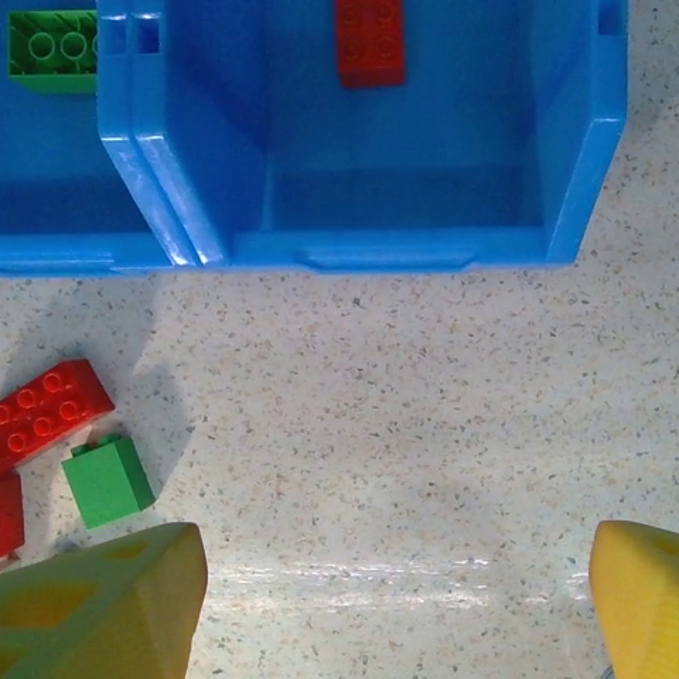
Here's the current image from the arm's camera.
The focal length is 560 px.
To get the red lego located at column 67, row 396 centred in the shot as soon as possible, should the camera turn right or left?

Left

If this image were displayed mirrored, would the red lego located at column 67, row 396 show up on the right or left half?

Right

